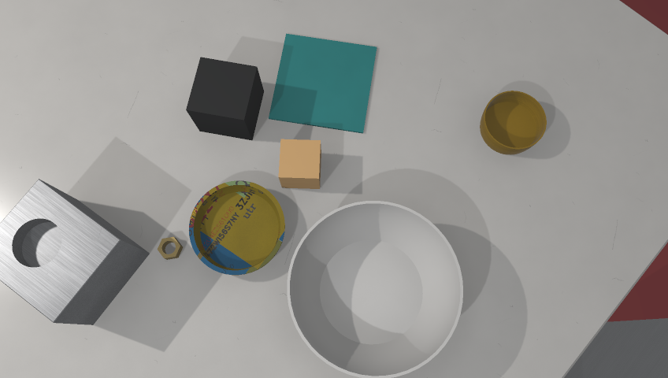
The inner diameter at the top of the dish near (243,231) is 6.9 centimeters.
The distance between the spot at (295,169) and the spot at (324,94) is 8.6 centimeters.
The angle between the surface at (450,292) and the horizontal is 68 degrees.
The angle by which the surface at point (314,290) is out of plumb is 38 degrees.
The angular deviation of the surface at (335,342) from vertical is 35 degrees.
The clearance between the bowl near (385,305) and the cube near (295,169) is 3.3 centimeters.
